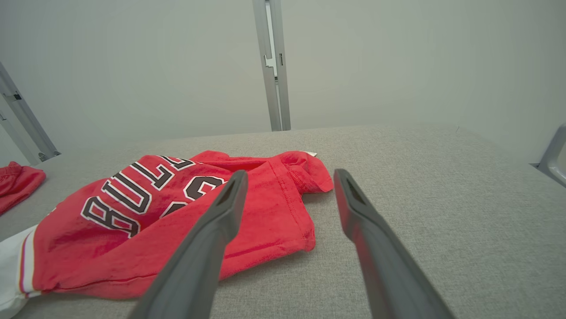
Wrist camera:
Q1. Along the viewing direction, how far away is the spot at pixel (508,274) (meters)? A rough figure will do.
A1. About 0.19 m from the camera.

Q2. I'd like to know which is nearer the camera: the spot at pixel (438,25) or the spot at pixel (154,298).
A2. Going with the spot at pixel (154,298).

Q3. Estimate the camera's range to the spot at pixel (47,213). I need it in meters. A rough figure will do.
A3. Roughly 0.32 m.

Q4. depth of the spot at pixel (93,60)
I need it in meters. A rough figure will do.
A4. I'd estimate 0.72 m.

Q5. Tell me the distance from the viewpoint to the spot at pixel (446,74). I need it in meters. A rough figure will do.
A5. That's 0.69 m.

Q6. Depth reading at the spot at pixel (458,172) (meters)? A rough figure will do.
A6. Maybe 0.31 m.

Q7. how far away is the spot at pixel (458,172) from the spot at pixel (47,213)
I need it in meters. A rough figure will do.
A7. Best guess: 0.62 m.

Q8. What is the distance between the spot at pixel (446,74) and the spot at pixel (154,298), measured point to point (meters)? A rough figure will do.
A8. Approximately 0.90 m.

